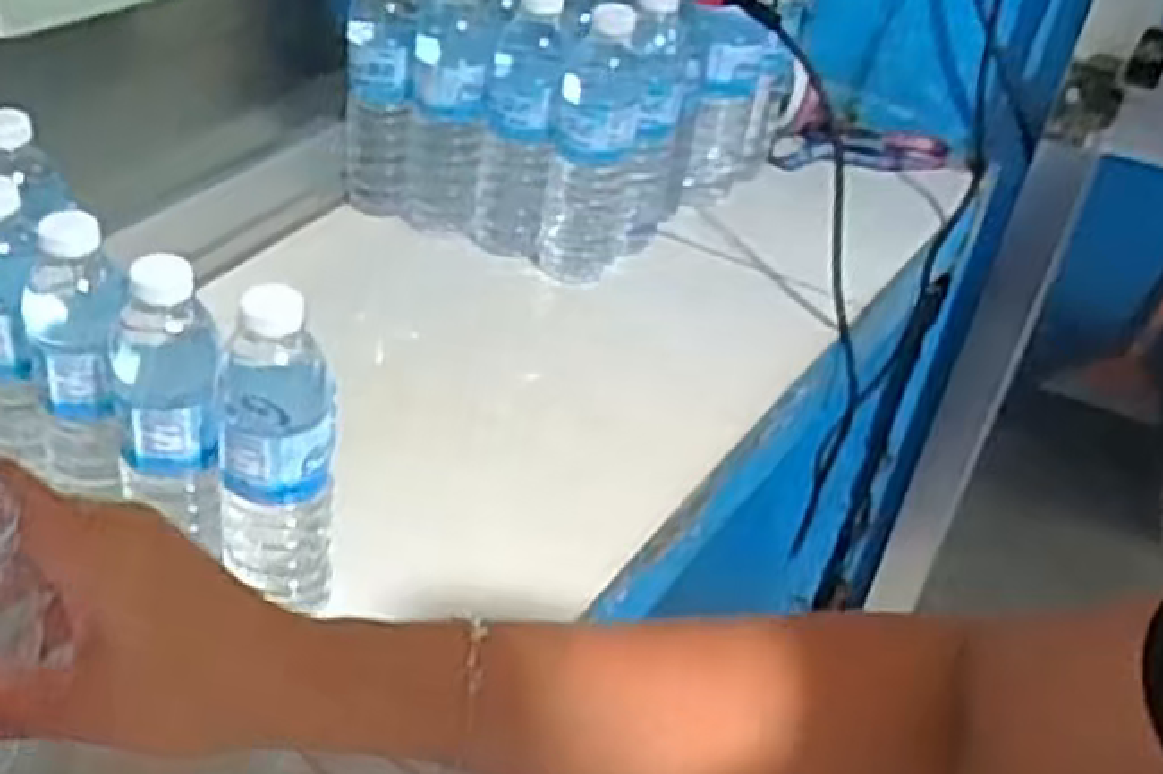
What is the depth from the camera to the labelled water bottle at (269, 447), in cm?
66.8
